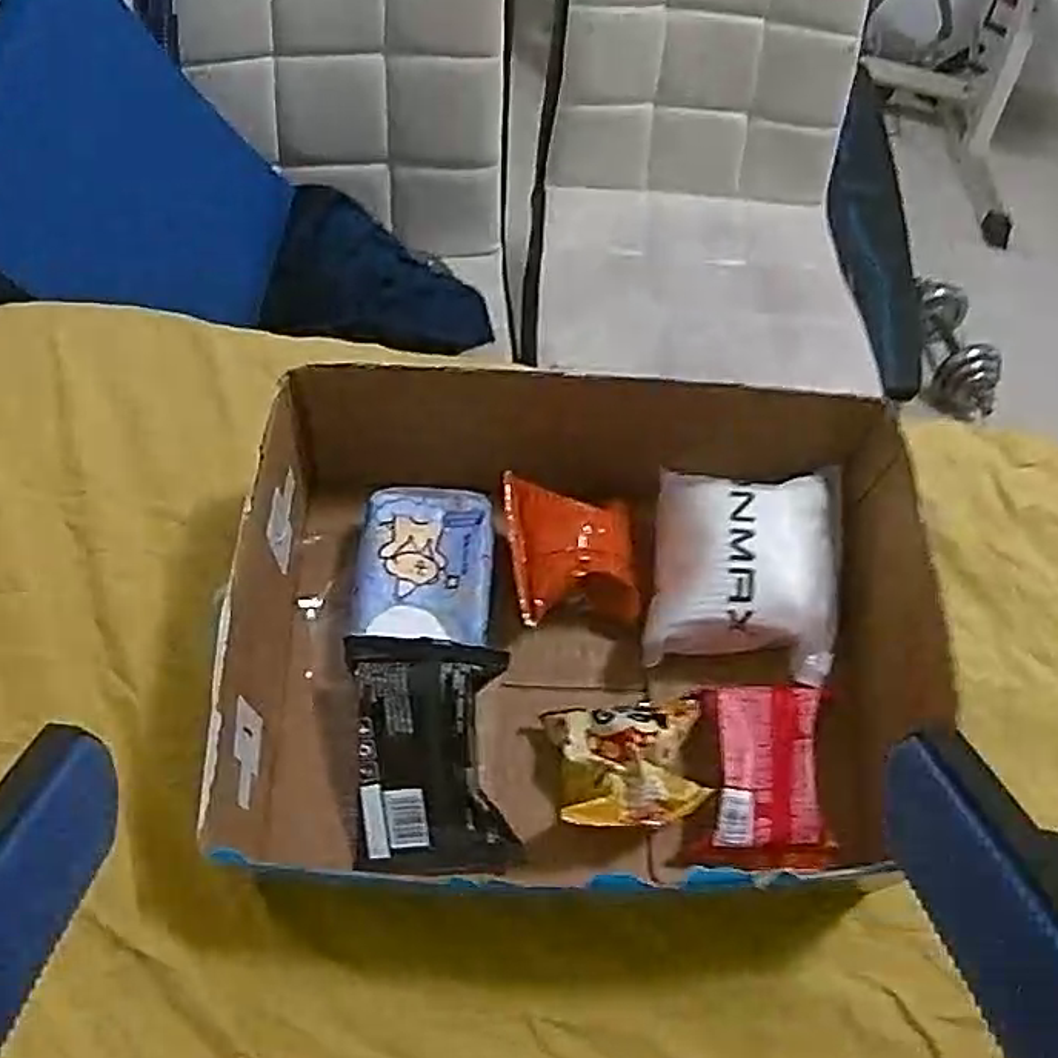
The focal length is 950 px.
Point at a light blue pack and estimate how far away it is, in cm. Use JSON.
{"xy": [425, 557], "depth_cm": 48.6}
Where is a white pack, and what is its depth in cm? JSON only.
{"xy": [748, 563], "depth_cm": 46.5}
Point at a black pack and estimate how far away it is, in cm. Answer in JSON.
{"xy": [419, 765], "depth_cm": 43.2}
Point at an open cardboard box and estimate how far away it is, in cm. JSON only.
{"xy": [917, 585], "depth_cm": 43.2}
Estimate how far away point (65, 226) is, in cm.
67.4
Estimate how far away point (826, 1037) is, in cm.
38.0
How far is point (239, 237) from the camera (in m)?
0.894
